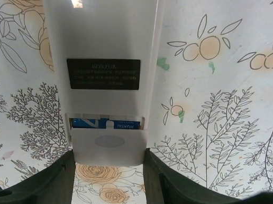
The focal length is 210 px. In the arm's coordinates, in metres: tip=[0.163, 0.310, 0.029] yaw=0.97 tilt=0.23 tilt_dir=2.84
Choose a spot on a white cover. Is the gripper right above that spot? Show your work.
White cover: at (109, 144)
Where the gripper would land: (109, 154)
Offset right in the picture ≈ 0.000 m
Offset up in the picture ≈ 0.016 m
Picture right, in the arm's axes = (cos(yaw), sin(yaw)) = (cos(0.97), sin(0.97)) = (0.565, 0.825)
Picture up, in the arm's axes = (-sin(yaw), cos(yaw)) = (-0.825, 0.565)
Move = offset right × picture right + offset up × picture up = 0.000 × (0.565, 0.825) + 0.016 × (-0.825, 0.565) = (-0.013, 0.009) m
Target = tip + move = (0.163, 0.310) + (-0.013, 0.009) = (0.150, 0.319) m
Distance to move = √((-0.013)² + 0.009²) = 0.016 m
Lined up (within 0.02 m)? 0.016 < 0.02, so yes
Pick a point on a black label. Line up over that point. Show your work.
Black label: at (103, 74)
Where the gripper would land: (109, 154)
Offset right in the picture ≈ -0.002 m
Offset up in the picture ≈ 0.063 m
Picture right, in the arm's axes = (cos(yaw), sin(yaw)) = (cos(0.97), sin(0.97)) = (0.565, 0.825)
Picture up, in the arm's axes = (-sin(yaw), cos(yaw)) = (-0.825, 0.565)
Move = offset right × picture right + offset up × picture up = -0.002 × (0.565, 0.825) + 0.063 × (-0.825, 0.565) = (-0.053, 0.034) m
Target = tip + move = (0.163, 0.310) + (-0.053, 0.034) = (0.110, 0.344) m
Distance to move = √((-0.053)² + 0.034²) = 0.063 m
Lined up before the move (within 0.02 m)? 0.063 ≥ 0.02, so no
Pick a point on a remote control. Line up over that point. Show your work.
Remote control: at (101, 41)
Where the gripper would land: (109, 154)
Offset right in the picture ≈ -0.003 m
Offset up in the picture ≈ 0.079 m
Picture right, in the arm's axes = (cos(yaw), sin(yaw)) = (cos(0.97), sin(0.97)) = (0.565, 0.825)
Picture up, in the arm's axes = (-sin(yaw), cos(yaw)) = (-0.825, 0.565)
Move = offset right × picture right + offset up × picture up = -0.003 × (0.565, 0.825) + 0.079 × (-0.825, 0.565) = (-0.067, 0.042) m
Target = tip + move = (0.163, 0.310) + (-0.067, 0.042) = (0.096, 0.352) m
Distance to move = √((-0.067)² + 0.042²) = 0.079 m
Lined up before the move (within 0.02 m)? 0.079 ≥ 0.02, so no
